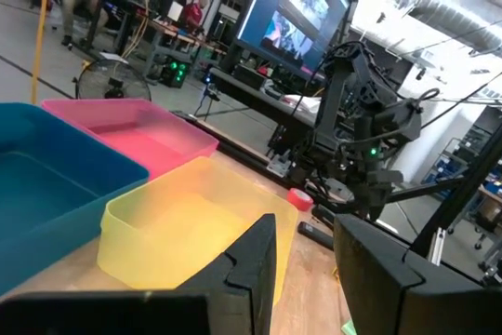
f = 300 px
tcp to the blue bin seen at [50, 175] along the approach axis, how far
(Unit: cm) Tell me briefly.
25.3 cm ahead.
find the forward offset of the yellow bin seen at [172, 223] from the fingertips along the tool axis
(Unit: cm) Tell me briefly.
The yellow bin seen at [172, 223] is 26.3 cm ahead.
does the tool need to go right to center on the yellow bin seen at [172, 223]
True or false?
false
How much do the fingers need to go left or right to get in line with the blue bin seen at [50, 175], in cm? Tell me briefly.
29.3 cm to the left, approximately.
In the end effector's frame, where vertically is the yellow bin seen at [172, 223] compared with the gripper's line of pointing, in cm? Tell me briefly.
Estimate: 15.2 cm down.
